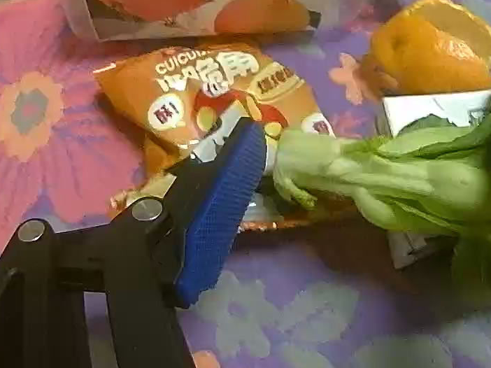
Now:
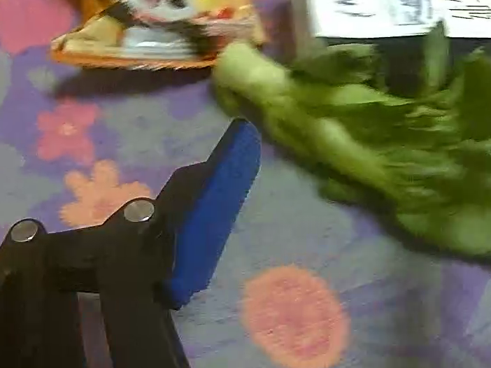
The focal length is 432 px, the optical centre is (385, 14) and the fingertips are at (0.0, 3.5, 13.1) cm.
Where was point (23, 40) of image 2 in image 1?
[76, 200]
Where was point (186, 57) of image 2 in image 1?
[275, 217]
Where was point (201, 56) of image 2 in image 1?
[291, 215]
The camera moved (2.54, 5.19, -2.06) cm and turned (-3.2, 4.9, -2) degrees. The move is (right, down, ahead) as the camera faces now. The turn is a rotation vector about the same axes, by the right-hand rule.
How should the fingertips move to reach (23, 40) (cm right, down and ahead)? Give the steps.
Match in image 1: (76, 200)
Lens distortion: too large to triangulate
Depth: about 13.6 cm
Right of the camera: about -15.5 cm
Down from the camera: about 1.1 cm
From the fingertips = (right, down, depth) - fingertips = (-15.5, 1.1, 13.6) - (0.0, 3.5, 13.1) = (-15.5, -2.4, 0.5) cm
Between the fingers? no
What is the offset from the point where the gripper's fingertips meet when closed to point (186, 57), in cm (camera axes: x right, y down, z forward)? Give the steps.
Match in image 1: (275, 217)
Lens distortion: too large to triangulate
Depth: about 14.7 cm
Right of the camera: about -7.3 cm
Down from the camera: about 1.6 cm
From the fingertips = (right, down, depth) - fingertips = (-7.3, 1.6, 14.7) - (0.0, 3.5, 13.1) = (-7.3, -1.9, 1.6) cm
Between the fingers? no
